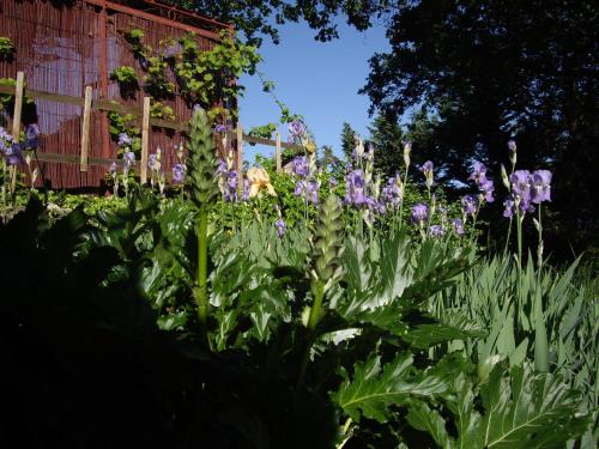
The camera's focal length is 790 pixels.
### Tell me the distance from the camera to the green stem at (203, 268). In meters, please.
2.22 m

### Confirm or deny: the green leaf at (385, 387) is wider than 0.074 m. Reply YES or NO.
YES

